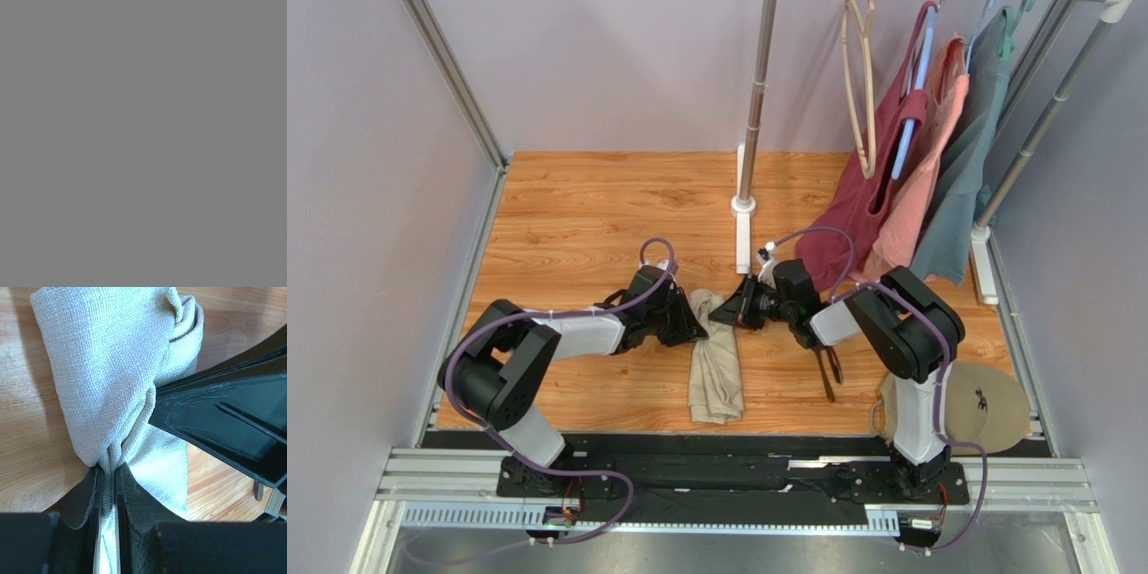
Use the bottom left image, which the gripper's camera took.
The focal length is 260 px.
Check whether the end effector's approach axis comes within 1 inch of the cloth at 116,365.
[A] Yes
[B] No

B

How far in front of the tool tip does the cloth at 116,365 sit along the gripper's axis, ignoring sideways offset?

0.6 inches

